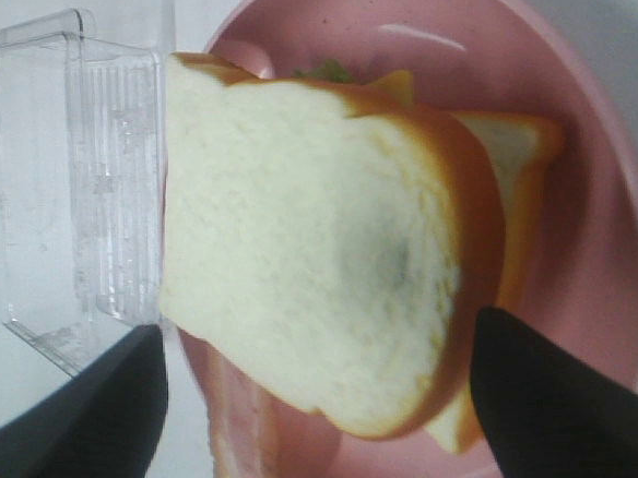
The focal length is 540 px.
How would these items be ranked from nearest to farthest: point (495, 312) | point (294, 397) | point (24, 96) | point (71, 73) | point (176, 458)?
point (495, 312) < point (294, 397) < point (176, 458) < point (71, 73) < point (24, 96)

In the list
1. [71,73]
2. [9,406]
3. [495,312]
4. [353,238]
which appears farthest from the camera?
[9,406]

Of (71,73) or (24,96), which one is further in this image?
(24,96)

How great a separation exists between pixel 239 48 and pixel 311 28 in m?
0.032

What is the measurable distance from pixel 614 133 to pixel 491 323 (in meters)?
0.055

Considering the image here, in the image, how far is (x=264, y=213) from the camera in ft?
0.543

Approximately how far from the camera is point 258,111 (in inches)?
6.38

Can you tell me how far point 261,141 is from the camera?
16.2 centimetres

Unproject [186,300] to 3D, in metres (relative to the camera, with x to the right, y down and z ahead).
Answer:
(-0.049, 0.023, 0.203)

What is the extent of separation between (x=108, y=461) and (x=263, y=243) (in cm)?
8.6

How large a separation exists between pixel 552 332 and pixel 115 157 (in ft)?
0.921

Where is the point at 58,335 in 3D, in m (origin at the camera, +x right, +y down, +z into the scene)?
(-0.166, 0.061, 0.351)

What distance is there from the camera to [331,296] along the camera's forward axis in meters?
0.151

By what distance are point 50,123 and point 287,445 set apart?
0.306m

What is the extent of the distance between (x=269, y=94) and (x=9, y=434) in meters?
0.110

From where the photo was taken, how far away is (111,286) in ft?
1.222

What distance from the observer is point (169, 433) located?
1.144 ft

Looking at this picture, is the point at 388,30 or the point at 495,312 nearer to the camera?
the point at 495,312

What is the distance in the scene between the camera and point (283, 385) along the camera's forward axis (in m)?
0.171

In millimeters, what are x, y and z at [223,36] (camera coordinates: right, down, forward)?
(-38, -80, 213)

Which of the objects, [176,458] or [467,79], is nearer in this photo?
[467,79]

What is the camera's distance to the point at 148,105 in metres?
0.314

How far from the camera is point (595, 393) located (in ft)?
0.279
